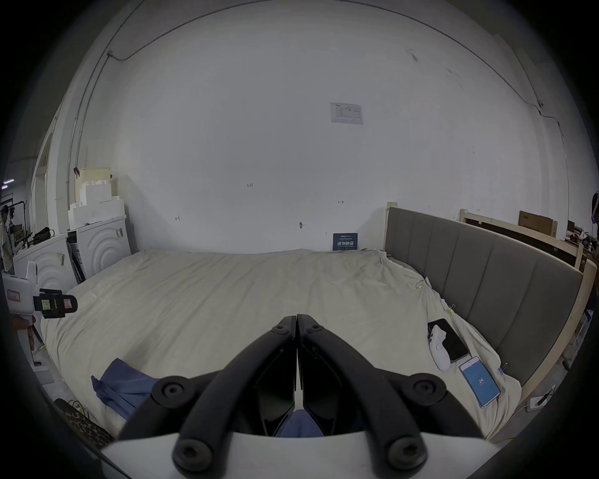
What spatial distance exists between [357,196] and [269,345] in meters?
1.20

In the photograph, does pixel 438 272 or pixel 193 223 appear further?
pixel 193 223

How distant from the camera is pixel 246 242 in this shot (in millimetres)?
1236

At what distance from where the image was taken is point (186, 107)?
3.165ft

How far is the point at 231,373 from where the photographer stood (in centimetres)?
5.0

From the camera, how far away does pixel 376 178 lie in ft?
3.65

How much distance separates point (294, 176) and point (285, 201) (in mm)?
175

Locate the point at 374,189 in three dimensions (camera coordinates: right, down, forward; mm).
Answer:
(521, -351, 1131)

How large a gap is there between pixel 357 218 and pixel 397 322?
2.748 ft

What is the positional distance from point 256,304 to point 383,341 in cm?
44.3

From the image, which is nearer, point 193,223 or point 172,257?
point 172,257

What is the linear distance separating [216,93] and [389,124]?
52.12 inches

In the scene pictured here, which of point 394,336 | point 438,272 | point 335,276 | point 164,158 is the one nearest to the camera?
point 394,336

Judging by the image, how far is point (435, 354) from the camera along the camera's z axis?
0.30 metres

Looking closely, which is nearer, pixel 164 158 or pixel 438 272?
pixel 438 272

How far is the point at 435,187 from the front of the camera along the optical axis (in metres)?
1.10

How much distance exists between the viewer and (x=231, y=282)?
76.0 centimetres

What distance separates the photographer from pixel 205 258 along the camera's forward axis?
1071 mm

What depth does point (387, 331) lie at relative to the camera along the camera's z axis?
43.4cm

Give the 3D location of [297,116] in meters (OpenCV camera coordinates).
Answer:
(-0.018, -0.836, 1.014)

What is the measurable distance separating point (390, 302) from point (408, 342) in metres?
0.19

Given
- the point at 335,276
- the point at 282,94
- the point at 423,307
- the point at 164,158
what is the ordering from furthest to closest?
1. the point at 164,158
2. the point at 282,94
3. the point at 335,276
4. the point at 423,307

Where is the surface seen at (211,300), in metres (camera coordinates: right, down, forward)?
(-0.344, 0.235, 0.611)
